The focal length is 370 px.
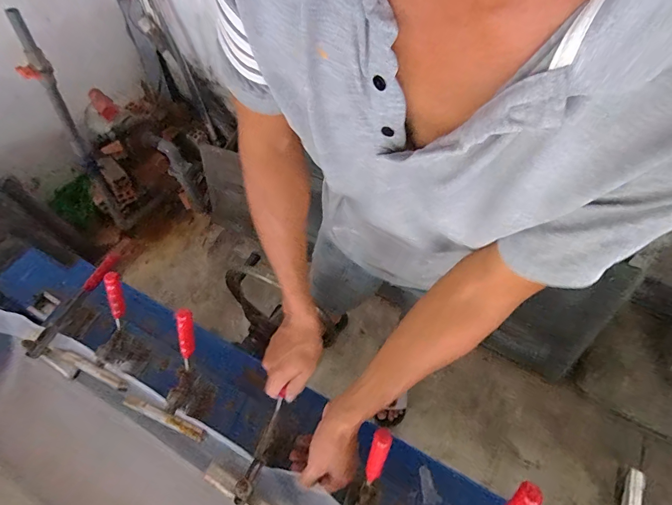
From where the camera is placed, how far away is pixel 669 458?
3.496 feet

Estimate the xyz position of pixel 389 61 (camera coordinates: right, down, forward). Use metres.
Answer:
(0.033, -0.119, 0.228)

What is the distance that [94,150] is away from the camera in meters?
1.337

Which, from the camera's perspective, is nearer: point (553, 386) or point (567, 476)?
point (567, 476)

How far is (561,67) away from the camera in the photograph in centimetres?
18.9

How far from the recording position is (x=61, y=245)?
4.869ft

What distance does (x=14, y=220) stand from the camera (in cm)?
136.9

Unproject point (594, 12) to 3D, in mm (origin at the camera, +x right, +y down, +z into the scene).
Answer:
(122, -113, 173)

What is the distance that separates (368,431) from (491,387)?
0.845 meters

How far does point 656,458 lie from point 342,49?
4.717 ft

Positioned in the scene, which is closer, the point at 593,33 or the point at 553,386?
the point at 593,33

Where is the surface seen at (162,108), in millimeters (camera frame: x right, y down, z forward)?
(-775, -644, 1639)

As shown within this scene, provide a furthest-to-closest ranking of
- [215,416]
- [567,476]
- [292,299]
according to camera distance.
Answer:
[567,476] > [215,416] > [292,299]

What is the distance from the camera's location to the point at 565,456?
1.076 meters

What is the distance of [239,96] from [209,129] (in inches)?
57.42

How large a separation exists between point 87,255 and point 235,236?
60.8 cm

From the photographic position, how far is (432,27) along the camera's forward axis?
0.217 meters

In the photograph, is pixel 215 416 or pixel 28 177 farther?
pixel 28 177

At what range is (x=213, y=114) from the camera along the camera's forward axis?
1.657m

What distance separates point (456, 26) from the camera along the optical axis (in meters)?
0.210

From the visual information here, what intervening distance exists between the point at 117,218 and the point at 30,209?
1.039 feet

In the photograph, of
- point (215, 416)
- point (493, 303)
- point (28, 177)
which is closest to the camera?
point (493, 303)

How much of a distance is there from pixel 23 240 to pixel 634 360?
7.140 ft
